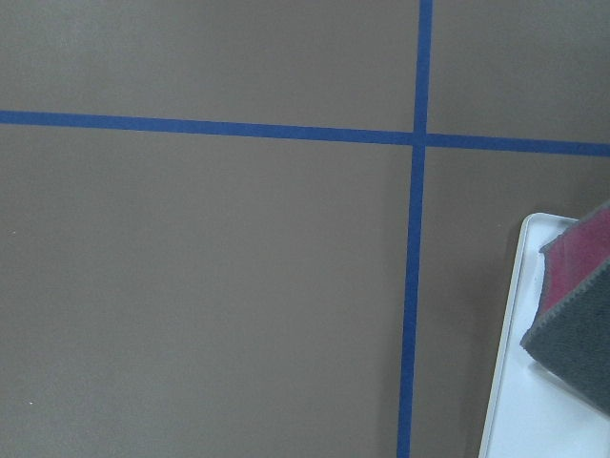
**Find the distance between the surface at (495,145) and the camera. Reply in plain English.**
The z-distance from the camera to the surface at (495,145) is 34.1 centimeters.

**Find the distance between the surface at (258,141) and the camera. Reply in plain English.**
The z-distance from the camera to the surface at (258,141) is 34.1 centimeters.

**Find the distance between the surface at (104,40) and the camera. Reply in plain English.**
The z-distance from the camera to the surface at (104,40) is 34.0 centimeters.

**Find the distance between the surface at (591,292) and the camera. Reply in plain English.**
The z-distance from the camera to the surface at (591,292) is 23.5 centimeters.

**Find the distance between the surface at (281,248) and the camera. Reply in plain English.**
The z-distance from the camera to the surface at (281,248) is 34.1 centimeters.

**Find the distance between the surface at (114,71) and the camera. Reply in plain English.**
The z-distance from the camera to the surface at (114,71) is 34.1 centimeters.

